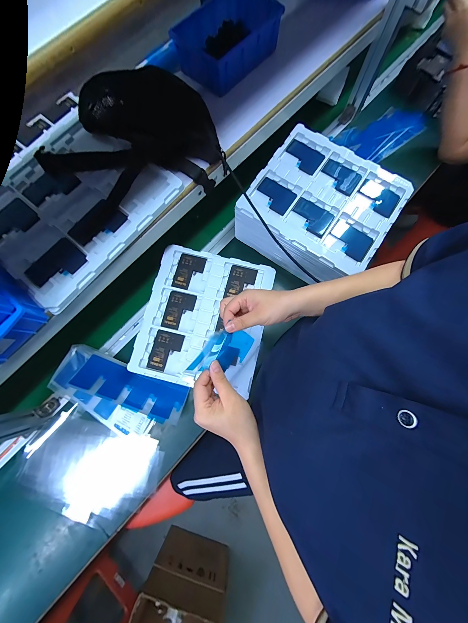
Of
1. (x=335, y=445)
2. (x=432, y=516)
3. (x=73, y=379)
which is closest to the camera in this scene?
(x=432, y=516)

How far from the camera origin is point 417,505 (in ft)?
0.472

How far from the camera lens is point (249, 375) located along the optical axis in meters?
0.528

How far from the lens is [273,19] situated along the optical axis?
1.525 ft

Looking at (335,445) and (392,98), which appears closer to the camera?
(335,445)

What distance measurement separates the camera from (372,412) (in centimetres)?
18.2

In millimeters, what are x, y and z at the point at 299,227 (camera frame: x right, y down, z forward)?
(147, -189, 528)

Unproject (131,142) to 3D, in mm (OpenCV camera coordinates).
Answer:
(-197, -325, 450)

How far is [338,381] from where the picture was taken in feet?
0.718

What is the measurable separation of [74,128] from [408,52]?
1063mm

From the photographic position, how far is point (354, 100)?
70.8cm

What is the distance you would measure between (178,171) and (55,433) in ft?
2.146

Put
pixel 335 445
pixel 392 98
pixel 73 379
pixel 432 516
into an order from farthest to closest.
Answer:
pixel 392 98 → pixel 73 379 → pixel 335 445 → pixel 432 516

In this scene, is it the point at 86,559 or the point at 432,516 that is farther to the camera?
the point at 86,559

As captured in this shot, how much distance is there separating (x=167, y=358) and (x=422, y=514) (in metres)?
0.480

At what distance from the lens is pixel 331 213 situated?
0.535 meters

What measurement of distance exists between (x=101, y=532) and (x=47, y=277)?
561mm

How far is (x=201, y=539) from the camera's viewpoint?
104.5 cm

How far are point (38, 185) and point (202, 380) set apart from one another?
1.564ft

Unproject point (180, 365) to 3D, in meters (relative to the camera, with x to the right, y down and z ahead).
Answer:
(-0.122, 0.122, 0.533)

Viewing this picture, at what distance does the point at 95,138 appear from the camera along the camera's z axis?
466mm

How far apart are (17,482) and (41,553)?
0.159 metres

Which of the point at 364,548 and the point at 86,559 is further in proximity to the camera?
the point at 86,559
